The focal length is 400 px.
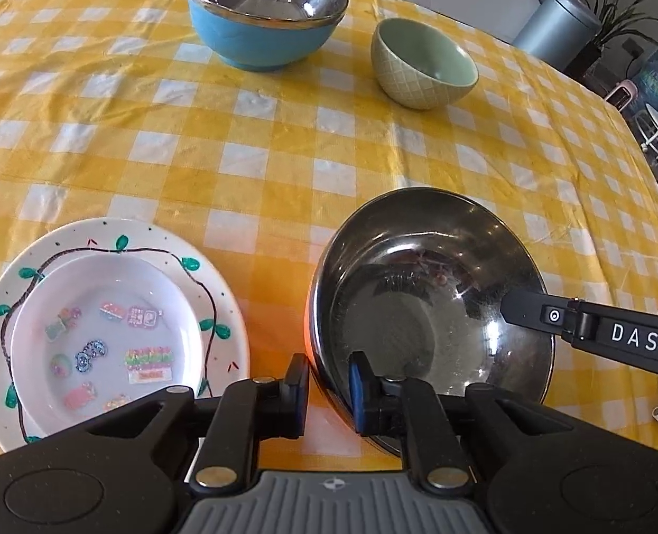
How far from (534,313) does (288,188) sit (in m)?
0.168

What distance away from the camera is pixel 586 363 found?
0.272 m

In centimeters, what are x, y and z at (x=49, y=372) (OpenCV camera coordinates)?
(-13.4, 5.0, 15.0)

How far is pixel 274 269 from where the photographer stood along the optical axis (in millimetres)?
228

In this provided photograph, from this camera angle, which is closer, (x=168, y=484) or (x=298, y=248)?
(x=168, y=484)

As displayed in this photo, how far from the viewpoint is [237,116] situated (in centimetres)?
26.8

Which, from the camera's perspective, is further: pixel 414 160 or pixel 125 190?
pixel 414 160

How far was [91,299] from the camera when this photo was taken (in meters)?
0.170

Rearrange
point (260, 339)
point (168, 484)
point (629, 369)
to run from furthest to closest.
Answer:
point (629, 369) > point (260, 339) > point (168, 484)

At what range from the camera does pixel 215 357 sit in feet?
0.588

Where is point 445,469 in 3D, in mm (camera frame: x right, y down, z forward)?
(20, 35, 61)

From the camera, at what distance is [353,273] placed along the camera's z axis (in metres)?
0.180

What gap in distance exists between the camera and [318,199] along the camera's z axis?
0.845ft

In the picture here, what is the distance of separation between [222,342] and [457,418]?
12.6 cm

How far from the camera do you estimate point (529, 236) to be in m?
0.308

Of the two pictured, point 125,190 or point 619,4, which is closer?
point 125,190

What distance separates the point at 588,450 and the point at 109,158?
27.7cm

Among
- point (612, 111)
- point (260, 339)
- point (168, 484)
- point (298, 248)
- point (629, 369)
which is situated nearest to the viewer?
point (168, 484)

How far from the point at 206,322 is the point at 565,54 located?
167.9cm

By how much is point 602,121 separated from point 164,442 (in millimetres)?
692

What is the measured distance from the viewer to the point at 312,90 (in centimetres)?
30.3

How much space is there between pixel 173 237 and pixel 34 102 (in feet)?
0.615

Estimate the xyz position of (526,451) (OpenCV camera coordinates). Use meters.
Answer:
(0.037, 0.035, 0.062)
